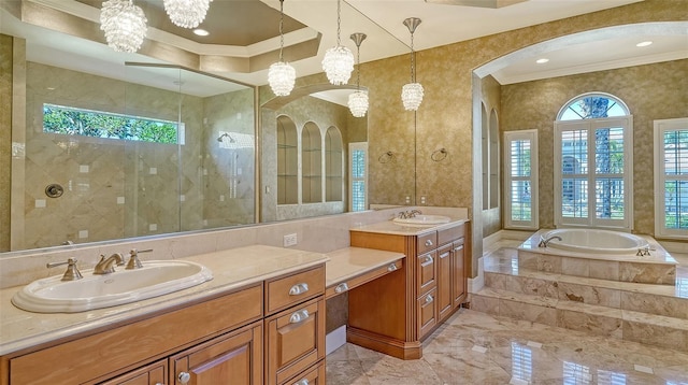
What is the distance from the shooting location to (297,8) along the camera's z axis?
2688mm

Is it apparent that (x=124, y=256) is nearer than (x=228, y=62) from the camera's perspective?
Yes

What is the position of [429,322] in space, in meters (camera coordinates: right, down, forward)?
(0.75, 1.13, 3.03)

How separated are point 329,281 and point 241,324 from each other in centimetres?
69

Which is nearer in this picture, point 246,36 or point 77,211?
point 77,211

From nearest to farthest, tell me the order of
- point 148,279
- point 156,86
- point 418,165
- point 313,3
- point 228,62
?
point 148,279 → point 156,86 → point 228,62 → point 313,3 → point 418,165

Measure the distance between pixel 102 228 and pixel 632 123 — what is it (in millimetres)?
6843

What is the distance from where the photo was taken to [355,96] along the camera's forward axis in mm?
3451

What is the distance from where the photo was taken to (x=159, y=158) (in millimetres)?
1872

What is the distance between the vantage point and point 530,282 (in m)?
3.85

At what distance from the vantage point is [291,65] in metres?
2.64

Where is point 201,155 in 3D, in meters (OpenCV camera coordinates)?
(-0.84, -0.22, 2.04)

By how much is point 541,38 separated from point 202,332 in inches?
150

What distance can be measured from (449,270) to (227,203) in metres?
2.26

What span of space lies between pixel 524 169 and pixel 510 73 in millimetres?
1674

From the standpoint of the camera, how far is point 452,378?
252 cm

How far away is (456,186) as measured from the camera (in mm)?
3840

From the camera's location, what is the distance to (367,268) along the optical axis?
92.8 inches

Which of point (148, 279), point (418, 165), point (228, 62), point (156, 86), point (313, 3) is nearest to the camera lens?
point (148, 279)

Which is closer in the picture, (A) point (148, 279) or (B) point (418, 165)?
(A) point (148, 279)

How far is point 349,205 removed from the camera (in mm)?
3252

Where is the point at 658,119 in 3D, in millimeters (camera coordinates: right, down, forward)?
(4715, -1088, 5199)

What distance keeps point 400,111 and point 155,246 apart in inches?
119
